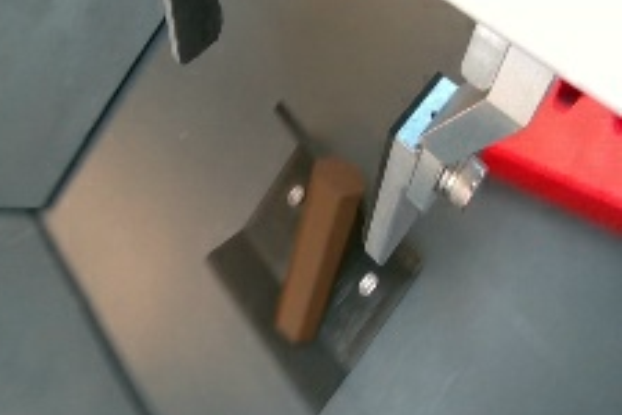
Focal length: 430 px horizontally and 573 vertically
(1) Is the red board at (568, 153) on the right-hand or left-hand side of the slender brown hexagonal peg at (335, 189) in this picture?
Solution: Right.
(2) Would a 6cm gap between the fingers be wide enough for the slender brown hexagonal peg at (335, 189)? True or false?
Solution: True.
